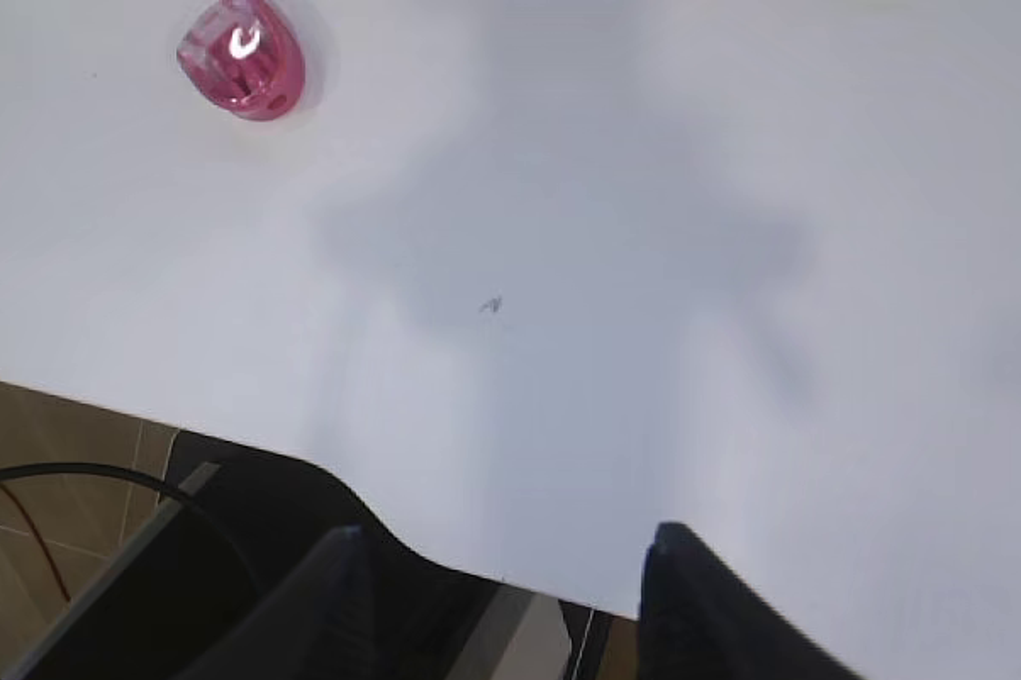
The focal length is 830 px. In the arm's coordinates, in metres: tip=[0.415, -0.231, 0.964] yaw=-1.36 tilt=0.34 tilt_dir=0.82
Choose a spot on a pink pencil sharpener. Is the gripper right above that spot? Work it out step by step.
Pink pencil sharpener: pixel (241, 58)
Going straight down, the gripper lands at: (587, 371)
Offset right in the image ≈ -0.118 m
Offset up in the image ≈ 0.106 m
Image right, in the arm's axes = (cos(yaw), sin(yaw)) = (cos(-1.36), sin(-1.36)) = (0.209, -0.978)
Image up, in the arm's axes = (-sin(yaw), cos(yaw)) = (0.978, 0.209)
Move = offset right × image right + offset up × image up = -0.118 × (0.209, -0.978) + 0.106 × (0.978, 0.209) = (0.079, 0.138) m
New position = tip + move = (0.415, -0.231) + (0.079, 0.138) = (0.494, -0.093) m
Length of the move = √(0.079² + 0.138²) = 0.159 m
Lined up (within 0.02 m)? 0.159 ≥ 0.02, so no
